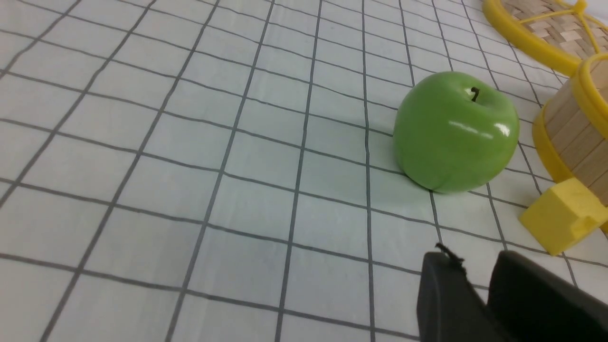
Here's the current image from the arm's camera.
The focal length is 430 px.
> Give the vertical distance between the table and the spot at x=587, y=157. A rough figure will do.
3 cm.
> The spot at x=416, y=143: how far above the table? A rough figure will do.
4 cm.
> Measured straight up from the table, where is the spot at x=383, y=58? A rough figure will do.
0 cm.
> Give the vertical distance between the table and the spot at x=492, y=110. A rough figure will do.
7 cm.
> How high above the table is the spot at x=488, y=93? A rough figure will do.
7 cm.
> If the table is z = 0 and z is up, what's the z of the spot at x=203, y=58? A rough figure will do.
0 cm.
